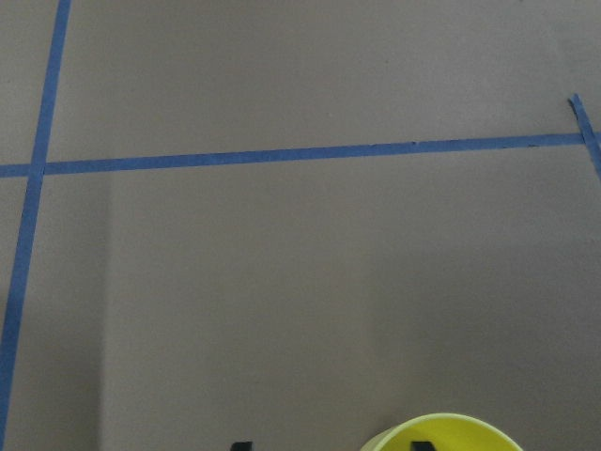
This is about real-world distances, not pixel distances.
[request] How far do you reckon the spot at pixel <436, 112> is from the spot at pixel <497, 36>?
[reply] 100 millimeters.
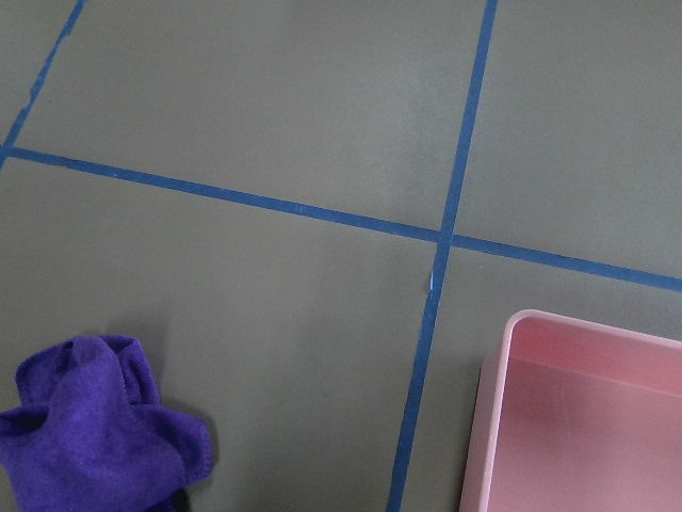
[request] How far do you reckon the spot at pixel <124, 225> is from the spot at pixel <439, 476>?
[reply] 313 millimeters.
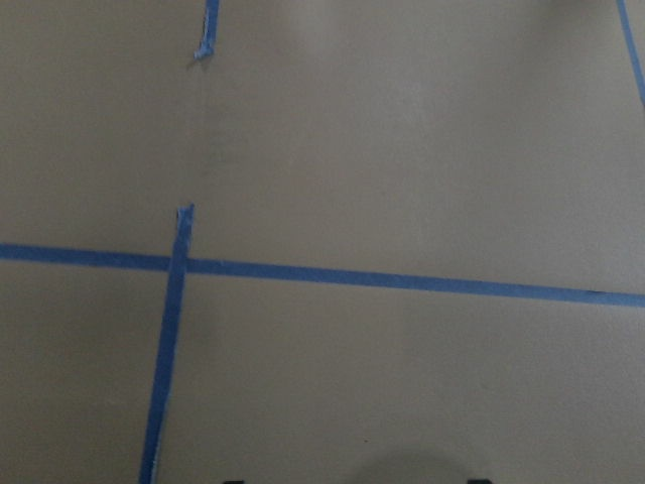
[request] How far do you reckon the spot at pixel <461, 225> is from the spot at pixel <1, 100>?
[reply] 315 millimeters.
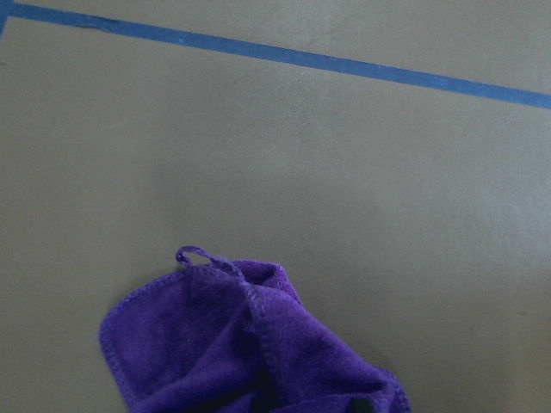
[request] How far do you reckon the spot at pixel <527, 387> is from the spot at pixel <84, 164>?
[reply] 278 millimeters.
